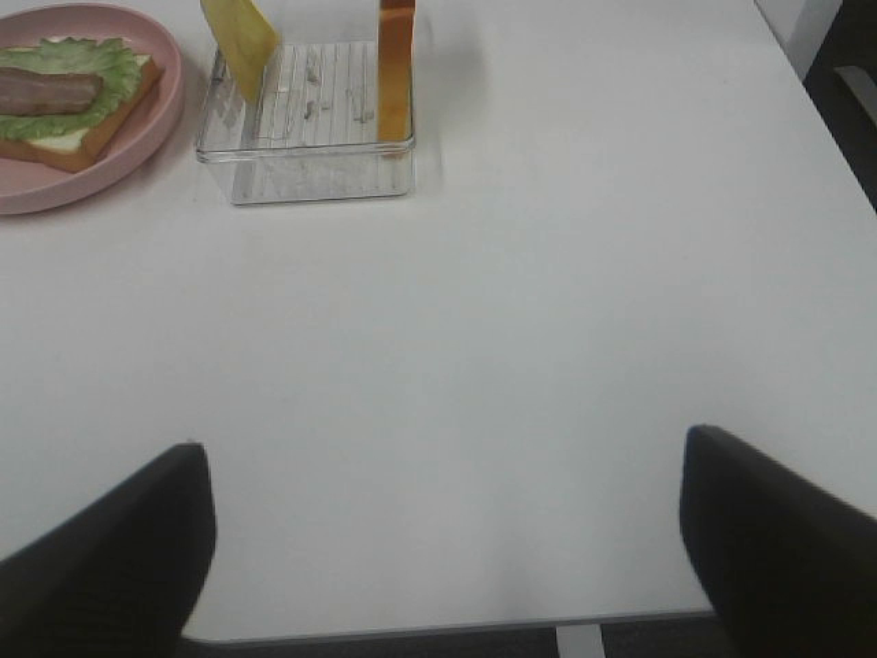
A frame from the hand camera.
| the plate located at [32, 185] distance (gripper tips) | 0.437 m. |
